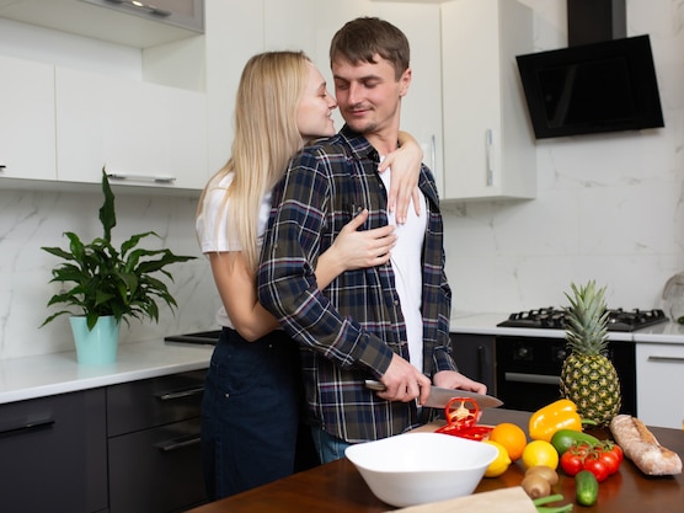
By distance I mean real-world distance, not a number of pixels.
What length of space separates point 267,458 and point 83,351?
1.11 meters

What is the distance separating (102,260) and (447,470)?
186 centimetres

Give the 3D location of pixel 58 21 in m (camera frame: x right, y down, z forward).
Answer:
(-1.04, -0.86, 2.86)

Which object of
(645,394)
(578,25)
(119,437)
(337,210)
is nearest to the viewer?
(337,210)

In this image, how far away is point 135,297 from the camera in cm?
267

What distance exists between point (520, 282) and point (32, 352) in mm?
2232

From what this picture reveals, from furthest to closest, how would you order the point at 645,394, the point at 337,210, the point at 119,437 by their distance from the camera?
the point at 645,394, the point at 119,437, the point at 337,210

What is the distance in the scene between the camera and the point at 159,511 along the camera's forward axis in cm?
254

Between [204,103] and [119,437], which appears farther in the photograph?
[204,103]

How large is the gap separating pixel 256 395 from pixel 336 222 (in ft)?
1.45

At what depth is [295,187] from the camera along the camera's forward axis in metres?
1.59

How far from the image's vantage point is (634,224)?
11.4ft

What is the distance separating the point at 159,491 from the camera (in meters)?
2.54

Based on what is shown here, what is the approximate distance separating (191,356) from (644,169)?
2128 mm

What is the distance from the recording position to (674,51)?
3350mm

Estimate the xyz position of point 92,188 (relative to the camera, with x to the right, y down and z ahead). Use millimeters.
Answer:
(-907, -246, 2839)

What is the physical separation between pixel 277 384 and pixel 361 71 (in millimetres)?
732

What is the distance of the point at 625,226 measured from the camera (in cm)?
349

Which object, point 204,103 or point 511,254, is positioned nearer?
point 204,103

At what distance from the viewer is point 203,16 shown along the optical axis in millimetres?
3033

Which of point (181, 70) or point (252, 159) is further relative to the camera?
point (181, 70)

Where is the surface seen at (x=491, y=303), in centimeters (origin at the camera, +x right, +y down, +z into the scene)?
(75, 24, 390)

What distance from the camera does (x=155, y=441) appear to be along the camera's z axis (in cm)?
253
